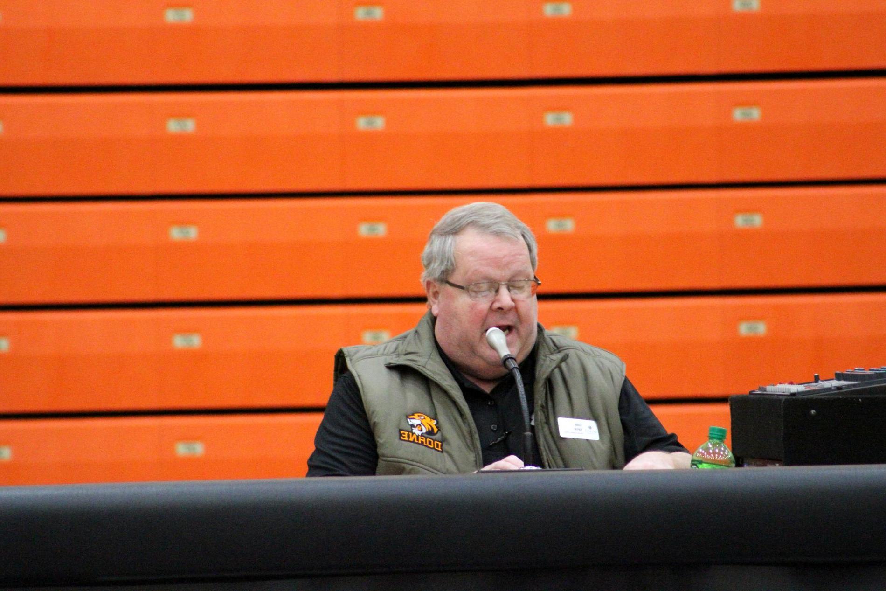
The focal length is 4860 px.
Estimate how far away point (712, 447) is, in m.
10.50
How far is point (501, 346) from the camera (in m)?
10.50
